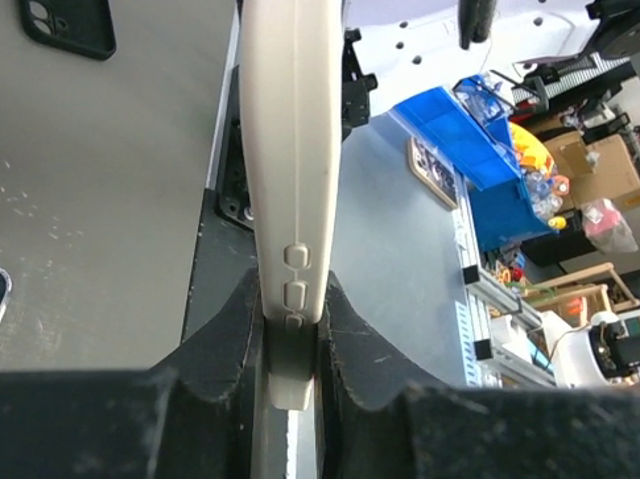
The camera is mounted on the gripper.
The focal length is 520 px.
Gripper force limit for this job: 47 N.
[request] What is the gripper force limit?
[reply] The gripper force limit is 47 N.
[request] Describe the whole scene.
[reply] Two dark gripper fingers hold a long, pale cream object upright over grey work surfaces. A dark phone case lies at the upper left, and a phone-like item rests on the surface to the right. Blue bins, cardboard boxes and other clutter fill the background on the right.
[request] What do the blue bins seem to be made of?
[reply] They seem to be made of plastic.
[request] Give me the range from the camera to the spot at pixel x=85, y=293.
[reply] That's 13.5 in.
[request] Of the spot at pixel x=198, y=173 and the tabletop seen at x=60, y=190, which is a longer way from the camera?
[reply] That's the spot at pixel x=198, y=173.
